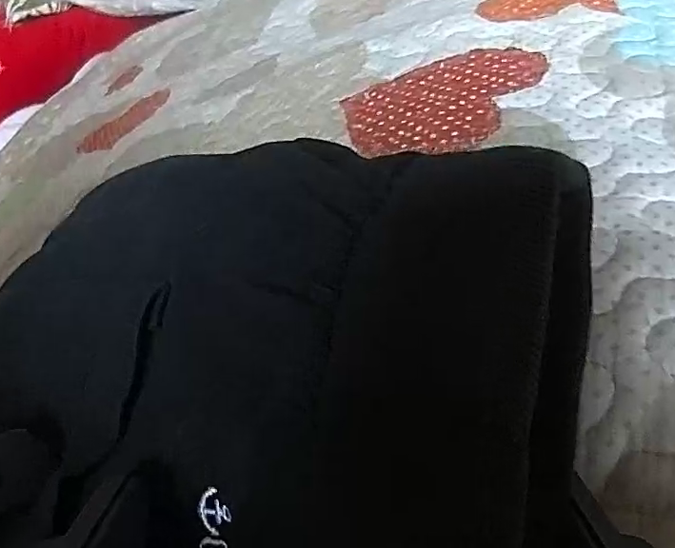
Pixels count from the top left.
(1) Depth-wise, how much farther is pixel (597, 366) than pixel (235, 519)? (in inches)
Solution: 0.9
(2) If you measured from the camera, would pixel (183, 268) or pixel (364, 303) be closer?
Solution: pixel (364, 303)
(3) Camera distance of pixel (411, 378)? (in inches)
Solution: 3.9
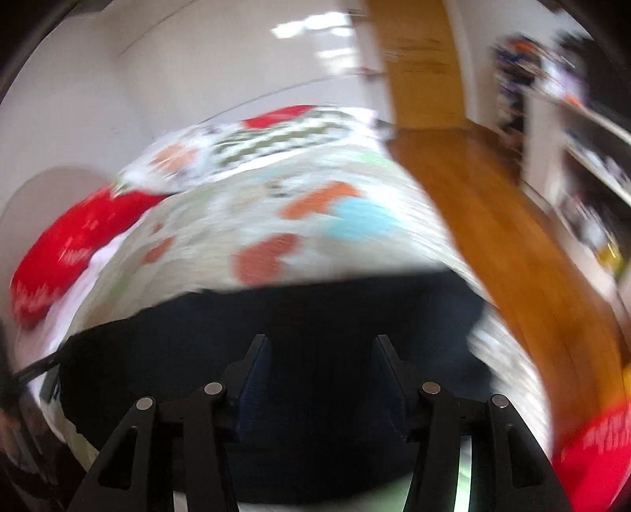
(4) Depth-wise, how much farther is pixel (226, 163) than pixel (456, 377)? (in inches)
Solution: 20.2
(5) If you measured from the camera, would pixel (370, 231) or pixel (248, 323) be closer?
Solution: pixel (248, 323)
(6) Camera distance of pixel (244, 319)? (in inches)
Solution: 8.1
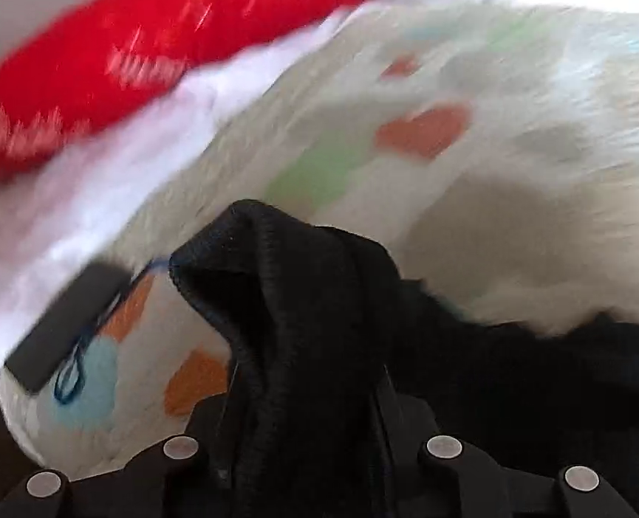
(7) Depth-wise, how much farther is pixel (423, 32) than pixel (612, 254)? (in inches)
Solution: 11.5
(8) If you measured from the camera, would pixel (414, 244) or pixel (436, 494) be closer?
Solution: pixel (436, 494)
(9) Camera distance of pixel (469, 350)? (in inches)
Solution: 8.1
